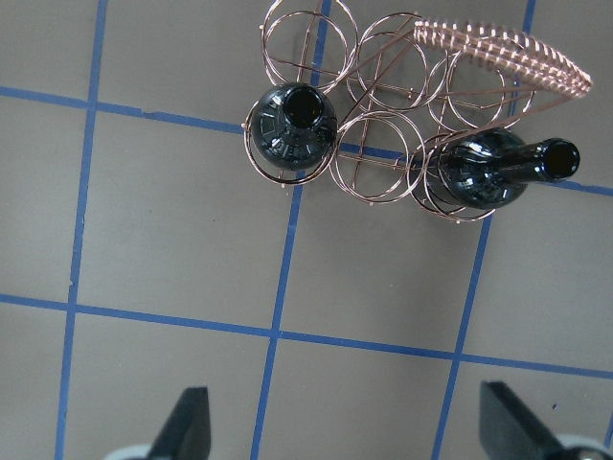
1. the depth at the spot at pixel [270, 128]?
That's 34.7 cm.
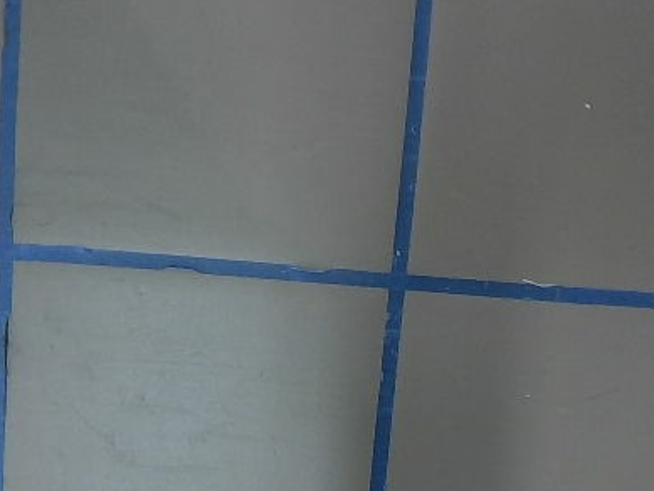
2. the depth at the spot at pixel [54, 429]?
That's 47.8 cm.
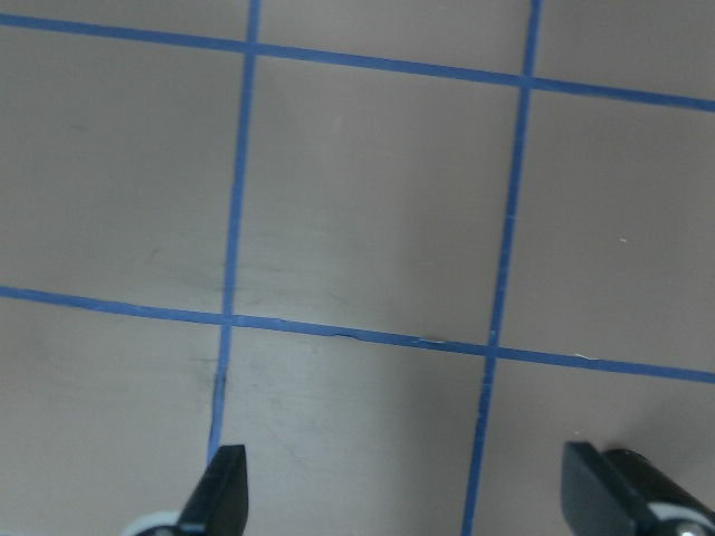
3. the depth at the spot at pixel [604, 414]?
That's 47.2 cm.
